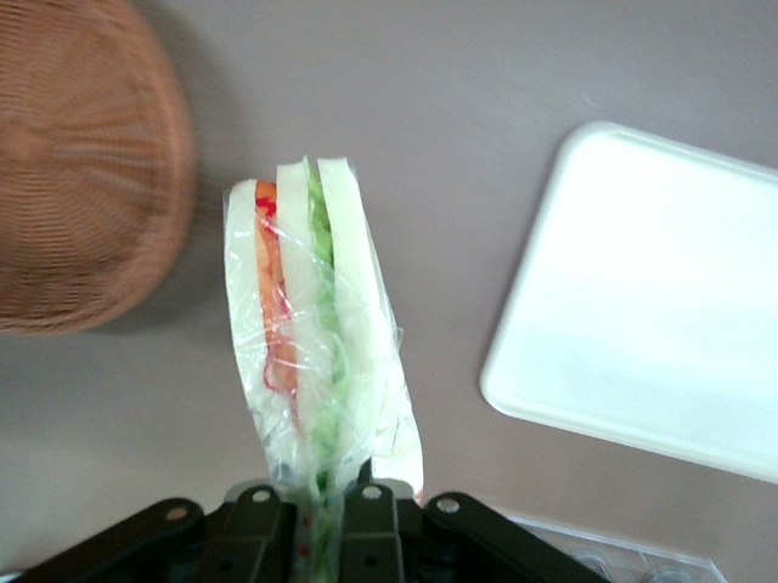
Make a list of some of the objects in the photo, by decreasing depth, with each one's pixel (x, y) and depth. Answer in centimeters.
white plastic tray: [641, 311], 41.6 cm
brown wicker basket: [97, 159], 37.9 cm

